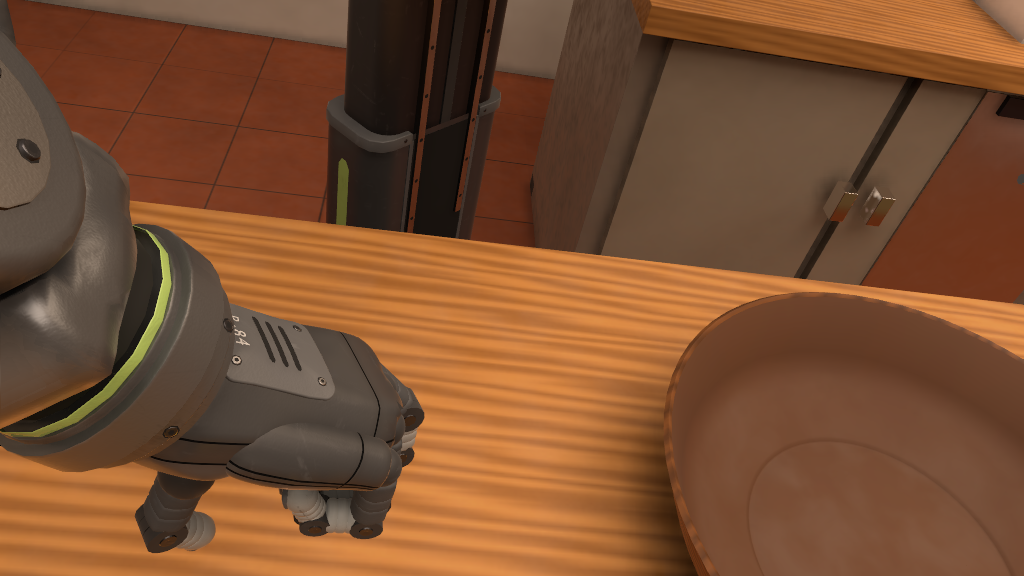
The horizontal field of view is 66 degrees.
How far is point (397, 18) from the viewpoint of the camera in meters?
0.82

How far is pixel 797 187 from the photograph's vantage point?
159.6 cm

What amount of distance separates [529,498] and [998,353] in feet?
1.31

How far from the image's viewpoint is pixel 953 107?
1481 millimetres

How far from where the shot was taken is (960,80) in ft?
4.57

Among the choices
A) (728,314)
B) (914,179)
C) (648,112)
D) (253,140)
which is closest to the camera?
(728,314)

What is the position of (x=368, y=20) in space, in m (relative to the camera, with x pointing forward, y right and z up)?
(0.832, -0.152, 0.283)

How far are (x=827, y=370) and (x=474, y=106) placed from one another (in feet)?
1.76

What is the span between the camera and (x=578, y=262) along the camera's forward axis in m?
0.76

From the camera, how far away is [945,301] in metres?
0.83

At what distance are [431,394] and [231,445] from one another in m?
0.40

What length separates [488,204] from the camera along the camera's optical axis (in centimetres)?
233.0

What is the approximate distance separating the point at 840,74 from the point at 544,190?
0.91 meters

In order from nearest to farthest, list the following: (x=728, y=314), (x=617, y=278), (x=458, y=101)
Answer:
(x=728, y=314) → (x=617, y=278) → (x=458, y=101)

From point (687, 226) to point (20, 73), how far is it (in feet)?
5.14

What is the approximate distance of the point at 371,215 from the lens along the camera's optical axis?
0.98 metres

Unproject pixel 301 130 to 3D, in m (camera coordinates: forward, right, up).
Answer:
(2.433, -0.652, 0.488)

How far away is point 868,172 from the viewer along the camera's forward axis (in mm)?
1578

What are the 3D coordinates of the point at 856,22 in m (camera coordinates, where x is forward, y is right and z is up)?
(1.391, 0.610, 0.470)

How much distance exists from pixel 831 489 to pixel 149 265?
1.825 feet

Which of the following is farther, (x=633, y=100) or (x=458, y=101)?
(x=633, y=100)

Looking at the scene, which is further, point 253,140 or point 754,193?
point 253,140

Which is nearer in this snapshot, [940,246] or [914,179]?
[914,179]
